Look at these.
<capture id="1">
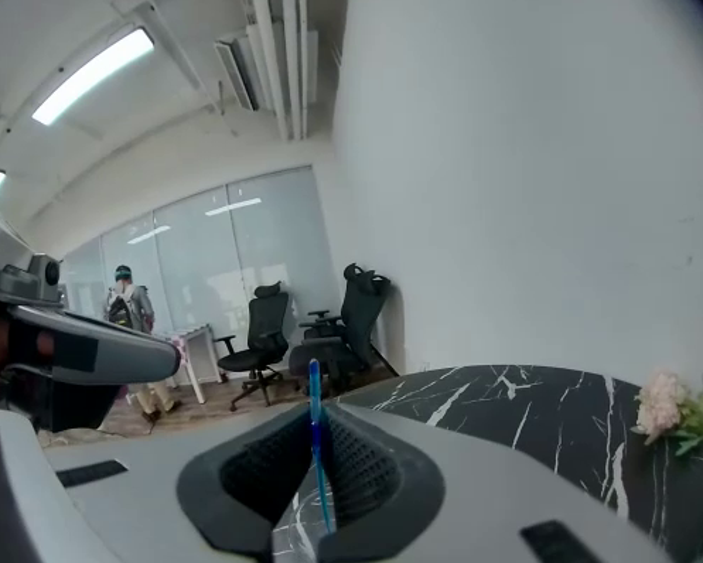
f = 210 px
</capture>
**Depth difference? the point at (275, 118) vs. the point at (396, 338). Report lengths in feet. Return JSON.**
{"result_ft": 2.5}

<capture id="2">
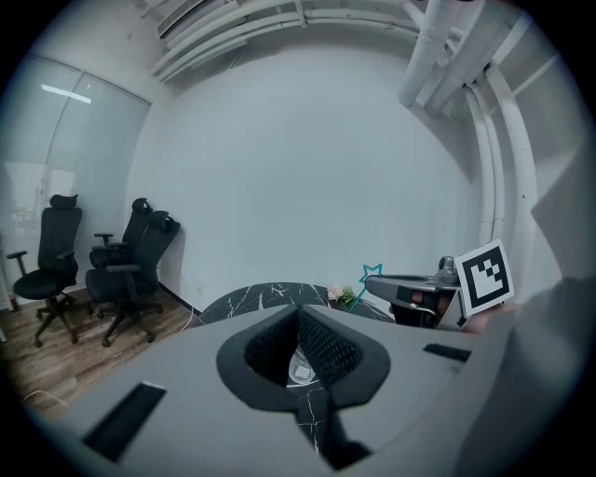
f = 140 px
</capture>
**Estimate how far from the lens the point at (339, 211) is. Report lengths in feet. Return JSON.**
{"result_ft": 2.5}

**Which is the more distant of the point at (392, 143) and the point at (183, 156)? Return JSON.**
{"result": "point at (183, 156)"}

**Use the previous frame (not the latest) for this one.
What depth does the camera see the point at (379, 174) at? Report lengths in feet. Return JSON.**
{"result_ft": 4.4}

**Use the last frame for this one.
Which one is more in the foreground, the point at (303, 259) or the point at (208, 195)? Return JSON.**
{"result": "point at (303, 259)"}

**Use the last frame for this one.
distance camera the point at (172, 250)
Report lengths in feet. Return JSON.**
{"result_ft": 3.7}

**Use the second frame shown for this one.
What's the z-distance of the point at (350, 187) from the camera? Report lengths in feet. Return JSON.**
{"result_ft": 2.4}

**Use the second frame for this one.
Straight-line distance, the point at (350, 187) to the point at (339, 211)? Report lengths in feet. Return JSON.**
{"result_ft": 0.5}

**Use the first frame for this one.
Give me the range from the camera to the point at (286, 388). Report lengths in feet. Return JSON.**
{"result_ft": 6.4}

